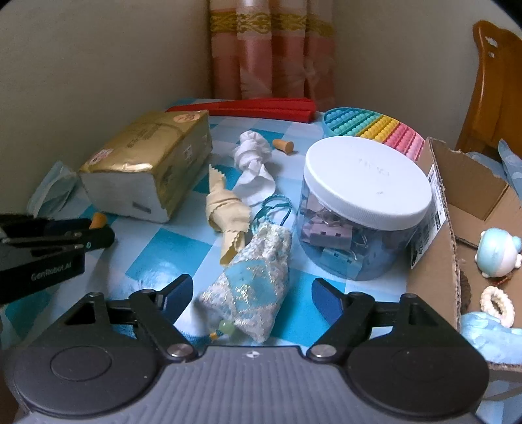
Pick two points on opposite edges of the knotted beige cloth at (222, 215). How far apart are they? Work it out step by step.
Actual size ≈ 3.7 cm
Endpoints: (206, 214), (250, 218)
Size in the image = √((250 - 206)² + (218 - 214)²) = 44 px
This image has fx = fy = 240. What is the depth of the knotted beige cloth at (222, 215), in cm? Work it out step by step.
Distance from the camera = focal length · actual size / size in the image = 240 · 3.7 / 44 = 20.2 cm
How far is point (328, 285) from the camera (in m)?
0.125
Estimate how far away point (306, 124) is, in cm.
36.6
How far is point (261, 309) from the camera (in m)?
0.136
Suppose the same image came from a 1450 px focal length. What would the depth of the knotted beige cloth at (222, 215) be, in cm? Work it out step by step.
Distance from the camera = focal length · actual size / size in the image = 1450 · 3.7 / 44 = 121.9 cm
